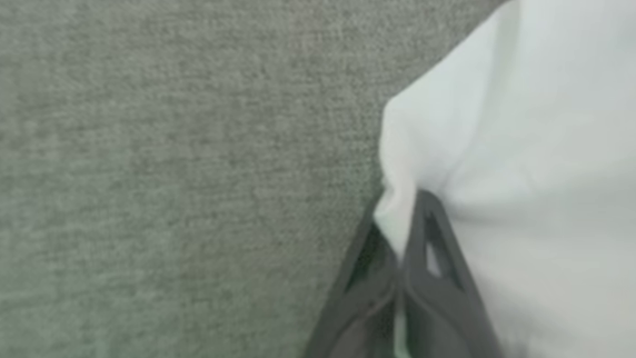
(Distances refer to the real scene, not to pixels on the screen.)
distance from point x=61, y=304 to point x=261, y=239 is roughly 3.4 centimetres
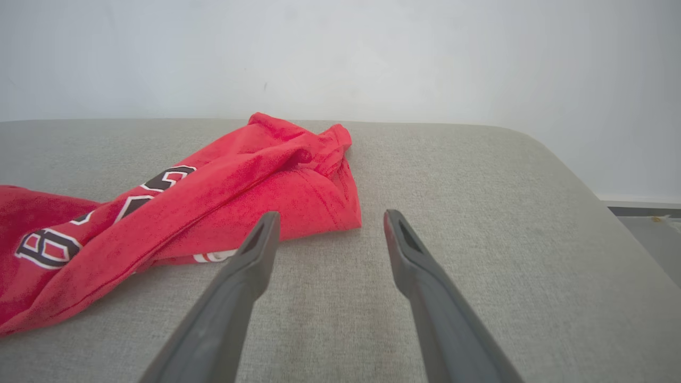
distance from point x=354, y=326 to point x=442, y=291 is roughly 13.2 centimetres
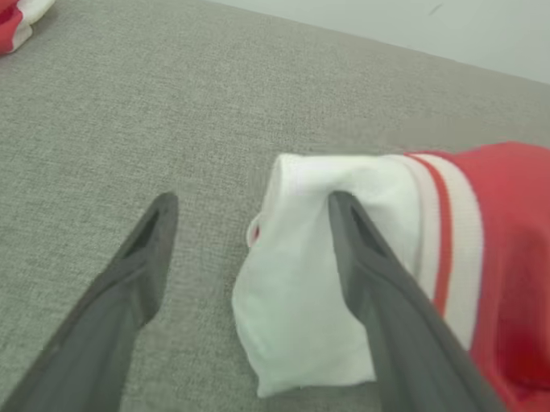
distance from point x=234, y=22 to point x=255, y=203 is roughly 20.6 centimetres
